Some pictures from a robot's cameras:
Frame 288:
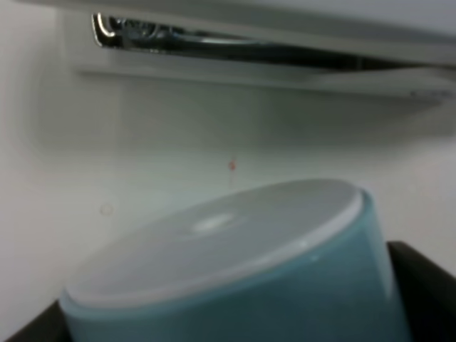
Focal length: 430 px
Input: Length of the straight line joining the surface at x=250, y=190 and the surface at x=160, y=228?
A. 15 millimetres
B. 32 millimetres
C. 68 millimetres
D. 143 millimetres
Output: B
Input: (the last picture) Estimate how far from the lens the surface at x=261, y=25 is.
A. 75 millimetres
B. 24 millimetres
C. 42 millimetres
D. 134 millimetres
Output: A
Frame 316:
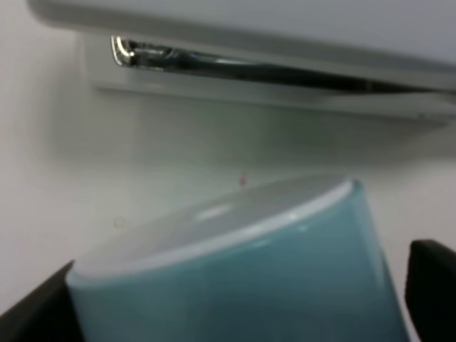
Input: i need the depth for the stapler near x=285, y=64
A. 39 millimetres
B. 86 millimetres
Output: B
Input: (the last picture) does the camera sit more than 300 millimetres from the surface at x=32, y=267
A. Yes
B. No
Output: B
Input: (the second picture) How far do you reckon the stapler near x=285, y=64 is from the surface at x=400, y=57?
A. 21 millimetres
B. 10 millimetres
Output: A
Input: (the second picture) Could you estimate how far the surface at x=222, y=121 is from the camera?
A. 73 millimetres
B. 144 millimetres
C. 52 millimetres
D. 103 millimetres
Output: B
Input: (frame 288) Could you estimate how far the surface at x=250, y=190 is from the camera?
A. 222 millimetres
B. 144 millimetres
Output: B
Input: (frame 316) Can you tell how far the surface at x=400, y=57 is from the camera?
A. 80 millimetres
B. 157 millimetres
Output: A
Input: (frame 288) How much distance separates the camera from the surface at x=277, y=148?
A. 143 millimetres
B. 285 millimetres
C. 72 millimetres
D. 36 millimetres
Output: A
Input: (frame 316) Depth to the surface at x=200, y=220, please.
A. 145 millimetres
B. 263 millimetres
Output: A
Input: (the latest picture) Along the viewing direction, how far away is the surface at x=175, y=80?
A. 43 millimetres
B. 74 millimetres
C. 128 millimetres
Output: C
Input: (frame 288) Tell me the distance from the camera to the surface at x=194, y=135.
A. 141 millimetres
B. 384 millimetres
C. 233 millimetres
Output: A
